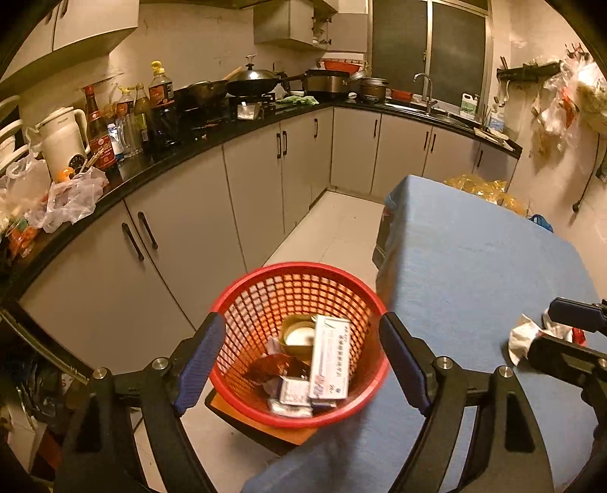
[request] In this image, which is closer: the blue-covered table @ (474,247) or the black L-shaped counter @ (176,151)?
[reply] The blue-covered table.
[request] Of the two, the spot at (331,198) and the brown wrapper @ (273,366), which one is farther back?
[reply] The spot at (331,198).
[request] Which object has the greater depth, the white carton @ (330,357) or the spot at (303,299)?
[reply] The spot at (303,299).
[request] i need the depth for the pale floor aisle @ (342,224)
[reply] 159.0 centimetres.
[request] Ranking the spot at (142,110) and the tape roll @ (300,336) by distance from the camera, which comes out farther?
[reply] The spot at (142,110).
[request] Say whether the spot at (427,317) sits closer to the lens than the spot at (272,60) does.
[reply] Yep.
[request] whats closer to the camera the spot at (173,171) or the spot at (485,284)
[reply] The spot at (485,284).
